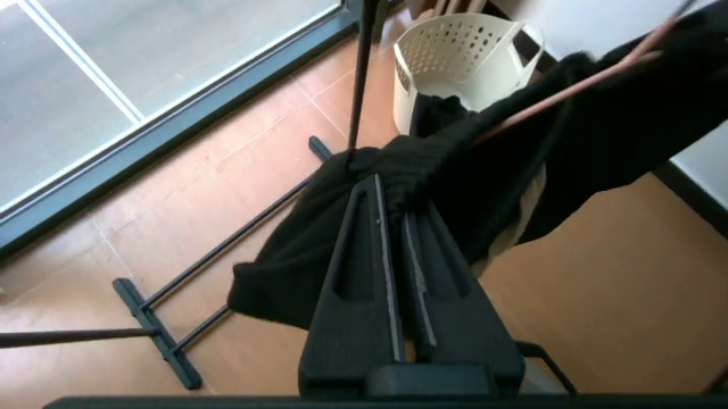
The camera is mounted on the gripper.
Tell me the distance from the viewpoint to point (504, 298). Answer: Approximately 122.0 centimeters.
Is point (251, 384) in excess of 50 centimeters from the lens? True or false? Answer: True.
If I drew a straight line from point (52, 245) to point (22, 316), how long would it be? Answer: Approximately 21.0 centimeters.
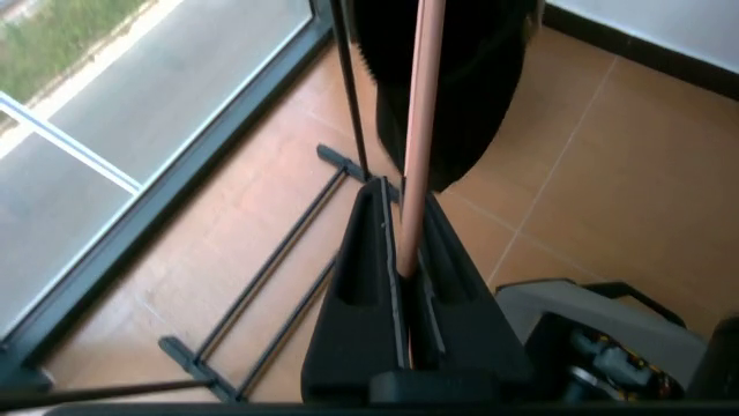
Tell me the distance from the viewpoint to point (554, 116). Answer: Approximately 131.1 centimeters.
Is point (163, 205) in excess of 300 centimeters from the lens? True or false? Answer: False.
If I drew a straight line from point (554, 116) to point (95, 207), how long would it be? Answer: Approximately 151.1 centimeters.
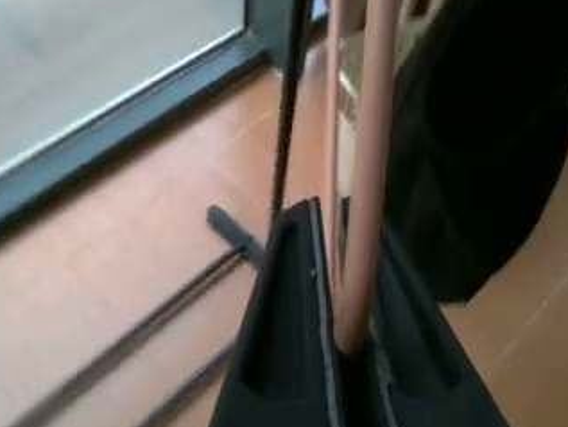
Tell me the distance from the viewpoint to point (51, 325). Answer: Approximately 118.5 centimeters.
Is point (165, 230) in excess of 60 centimeters from the lens? True or false? Answer: True.
If I drew a straight line from point (208, 309) to point (185, 228), how long would it be? Answer: Approximately 21.0 centimeters.
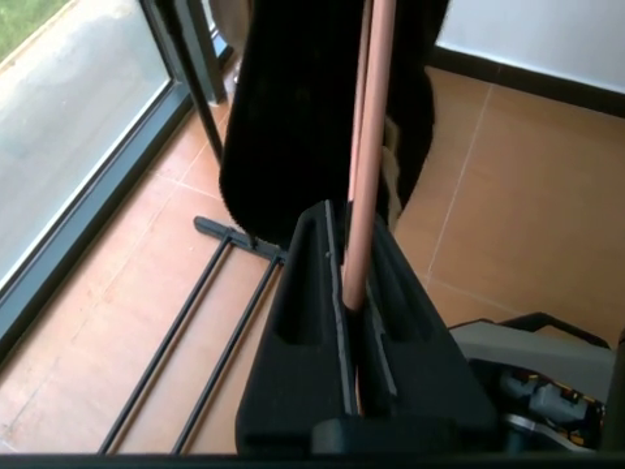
Tell me the distance from the viewpoint to point (598, 370). Answer: Approximately 82.2 centimeters.
Is point (445, 267) in excess of 71 centimeters from the lens? True or false? Answer: True.
If I drew a straight line from point (121, 145) to point (537, 298), how long would it be? Answer: Approximately 134.2 centimeters.
